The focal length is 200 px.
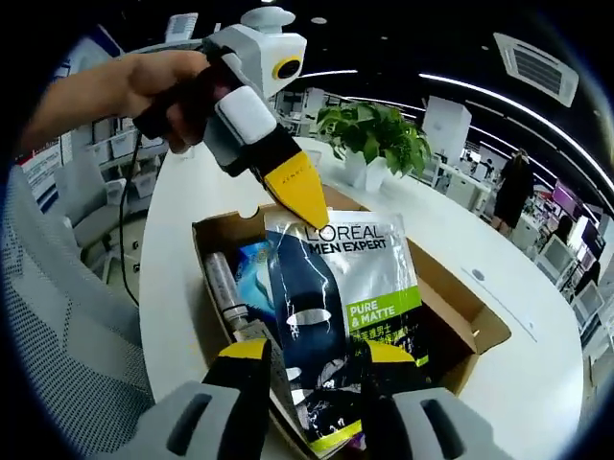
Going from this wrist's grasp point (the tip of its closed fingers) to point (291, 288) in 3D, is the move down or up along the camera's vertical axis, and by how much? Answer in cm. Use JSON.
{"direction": "up", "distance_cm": 3.2}

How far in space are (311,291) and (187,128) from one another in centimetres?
13.8

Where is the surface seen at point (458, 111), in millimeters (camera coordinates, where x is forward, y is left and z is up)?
(3288, -3621, 3427)

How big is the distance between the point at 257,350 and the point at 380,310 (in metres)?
0.080

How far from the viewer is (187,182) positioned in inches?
20.62

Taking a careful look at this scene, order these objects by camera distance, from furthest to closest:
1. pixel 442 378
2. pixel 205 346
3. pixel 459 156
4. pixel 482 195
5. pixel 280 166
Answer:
pixel 459 156 > pixel 482 195 > pixel 205 346 > pixel 442 378 > pixel 280 166

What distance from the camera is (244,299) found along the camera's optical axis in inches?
8.54

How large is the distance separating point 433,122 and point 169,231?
593.6 centimetres

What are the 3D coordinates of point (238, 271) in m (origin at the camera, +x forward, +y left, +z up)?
(0.249, 0.099, -0.032)

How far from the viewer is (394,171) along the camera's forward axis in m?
0.560

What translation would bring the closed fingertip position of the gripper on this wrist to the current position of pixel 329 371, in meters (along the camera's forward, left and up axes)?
(-0.025, 0.003, -0.018)

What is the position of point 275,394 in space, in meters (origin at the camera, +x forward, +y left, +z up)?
(0.109, 0.026, -0.100)

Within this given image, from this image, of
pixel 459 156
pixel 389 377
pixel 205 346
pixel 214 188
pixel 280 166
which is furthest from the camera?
pixel 459 156

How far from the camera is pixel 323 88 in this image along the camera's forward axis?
16.935 feet

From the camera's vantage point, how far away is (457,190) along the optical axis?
237.5 cm

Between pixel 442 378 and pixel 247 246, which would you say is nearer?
pixel 442 378

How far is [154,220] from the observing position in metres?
0.347

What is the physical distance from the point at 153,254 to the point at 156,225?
0.102 metres

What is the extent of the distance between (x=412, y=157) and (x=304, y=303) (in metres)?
0.590

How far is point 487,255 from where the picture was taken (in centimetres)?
45.7

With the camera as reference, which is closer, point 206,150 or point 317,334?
point 317,334

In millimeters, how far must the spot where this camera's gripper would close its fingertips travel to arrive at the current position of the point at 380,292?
41

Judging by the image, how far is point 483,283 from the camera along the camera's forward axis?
13.53 inches

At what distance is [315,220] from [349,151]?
56.0 cm

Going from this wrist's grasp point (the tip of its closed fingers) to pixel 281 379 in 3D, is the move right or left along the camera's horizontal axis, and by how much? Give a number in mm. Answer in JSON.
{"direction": "left", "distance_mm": 34}

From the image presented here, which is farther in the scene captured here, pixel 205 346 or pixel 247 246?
pixel 247 246

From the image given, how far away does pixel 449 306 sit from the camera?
254mm
